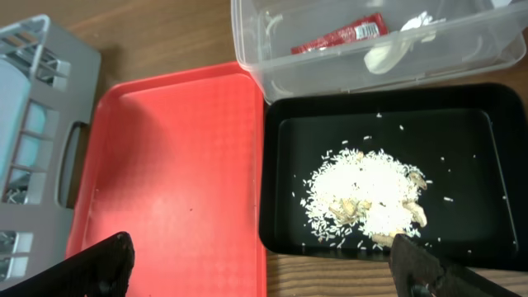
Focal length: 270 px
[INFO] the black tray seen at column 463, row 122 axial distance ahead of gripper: 9 in.
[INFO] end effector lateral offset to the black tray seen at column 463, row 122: 9 in right.
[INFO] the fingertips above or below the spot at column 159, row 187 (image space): Below.
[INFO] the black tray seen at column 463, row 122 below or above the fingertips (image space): Above.
